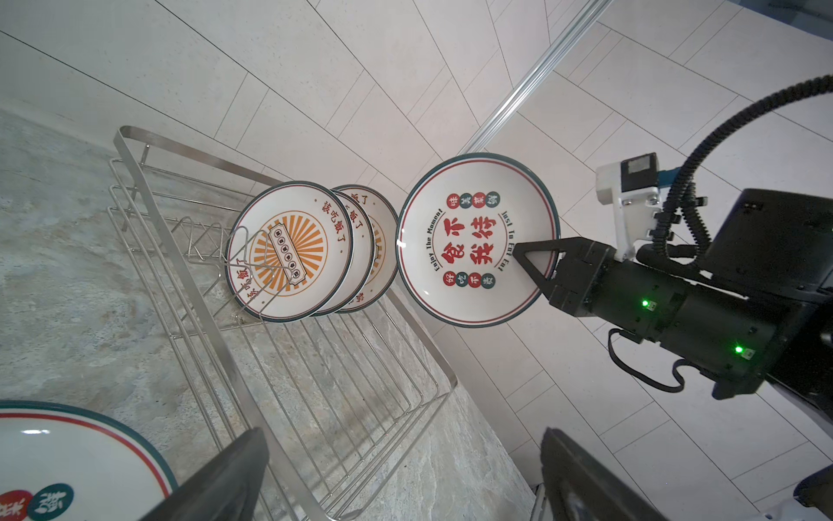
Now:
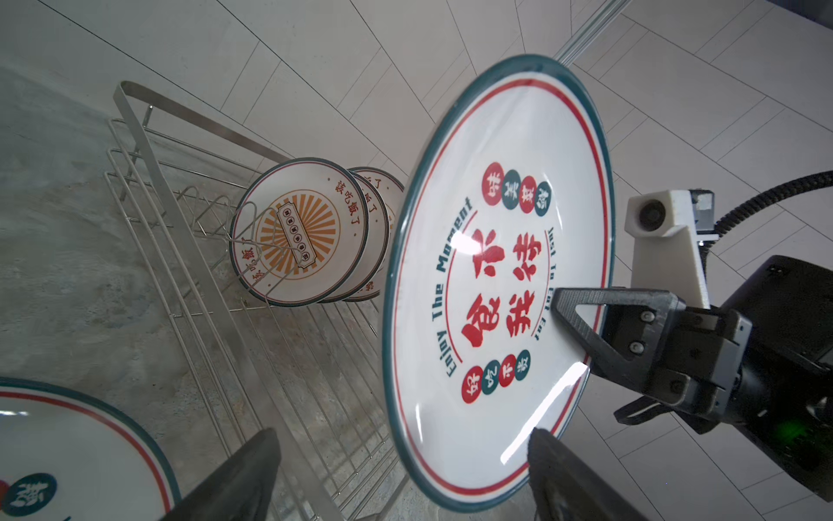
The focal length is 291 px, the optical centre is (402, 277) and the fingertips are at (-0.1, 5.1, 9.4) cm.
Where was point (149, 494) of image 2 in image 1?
[154, 499]
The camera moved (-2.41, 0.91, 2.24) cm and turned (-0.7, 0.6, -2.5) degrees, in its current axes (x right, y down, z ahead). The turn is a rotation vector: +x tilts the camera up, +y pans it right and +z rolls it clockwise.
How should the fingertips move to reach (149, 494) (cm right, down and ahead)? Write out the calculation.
In image 1: (154, 499)
Lens distortion: small, but non-square pixels can throw off triangulation
Depth by eye: about 17.4 cm
Right of the camera: about -15.2 cm
Down from the camera: about 12.1 cm
Offset = (right, down, depth) - fingertips = (-15.2, 12.1, 17.4) - (-0.1, 5.1, 9.4) = (-15.1, 7.0, 8.0) cm
Would the fingertips close on that exact spot? no
